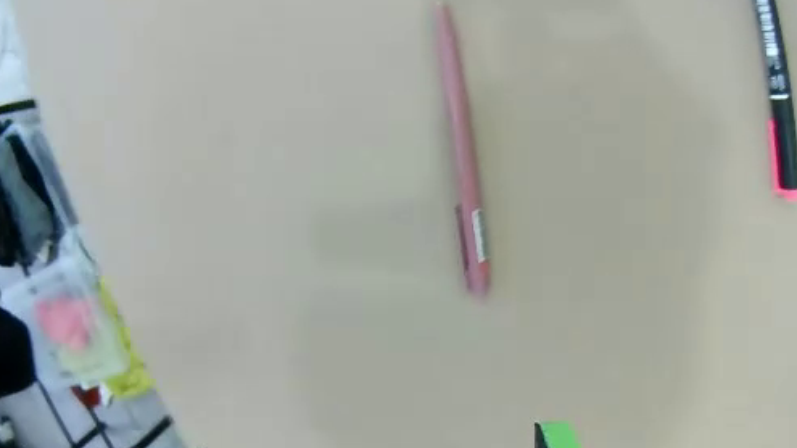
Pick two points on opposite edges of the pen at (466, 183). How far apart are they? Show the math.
True span ≈ 14.1 cm
Edge pixels: (445, 4), (479, 294)
Span in the image = √((479 − 445)² + (294 − 4)²) = 292 px
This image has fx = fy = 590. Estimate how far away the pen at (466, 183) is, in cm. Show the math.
Depth = focal length × true span / span in the image = 590 × 14.1 / 292 = 28.5 cm
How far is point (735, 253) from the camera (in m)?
0.24
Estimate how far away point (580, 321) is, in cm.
28.1
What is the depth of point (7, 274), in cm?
166.2
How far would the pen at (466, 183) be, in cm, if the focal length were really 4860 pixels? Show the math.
Depth = focal length × true span / span in the image = 4860 × 14.1 / 292 = 234.7 cm
